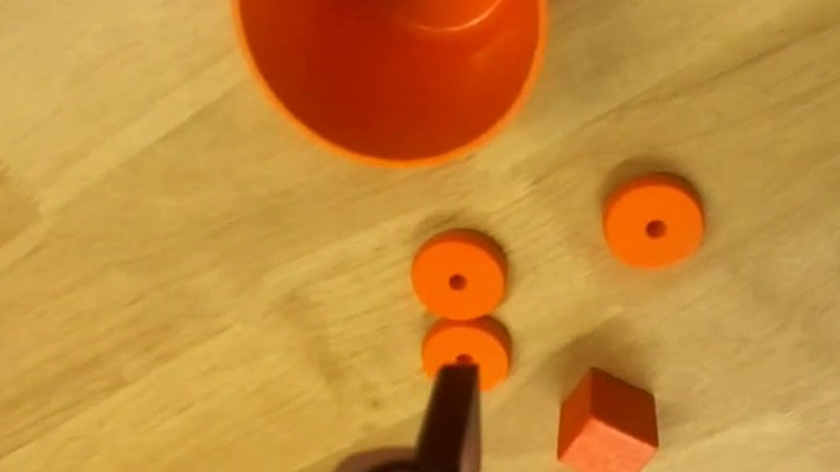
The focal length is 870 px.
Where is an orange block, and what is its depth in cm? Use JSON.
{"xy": [606, 431], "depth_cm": 33.7}
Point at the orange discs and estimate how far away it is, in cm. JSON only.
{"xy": [654, 221], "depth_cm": 32.3}
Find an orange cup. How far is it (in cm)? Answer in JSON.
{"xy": [392, 19], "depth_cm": 28.6}
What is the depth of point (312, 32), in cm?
24.6
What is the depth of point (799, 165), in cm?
31.3
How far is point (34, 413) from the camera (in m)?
0.392
